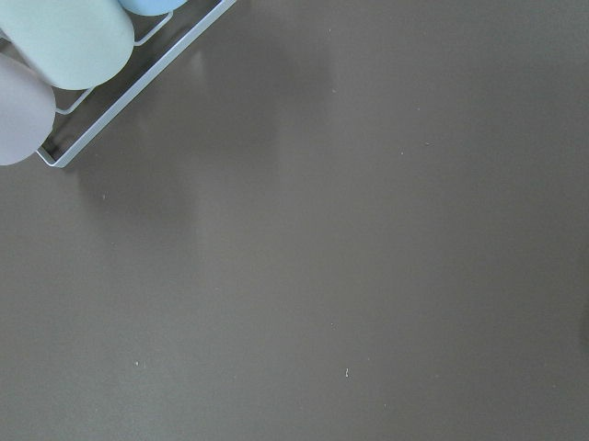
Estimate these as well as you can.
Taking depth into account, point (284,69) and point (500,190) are twenty-one centimetres apart.
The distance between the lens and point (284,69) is thirty-seven centimetres.
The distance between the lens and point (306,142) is thirty-seven centimetres.
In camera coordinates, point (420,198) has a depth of thirty-six centimetres.
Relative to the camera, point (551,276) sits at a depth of thirty-six centimetres.
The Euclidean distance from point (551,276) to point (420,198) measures thirteen centimetres.
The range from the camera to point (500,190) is thirty-six centimetres.
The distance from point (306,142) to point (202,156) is nine centimetres.
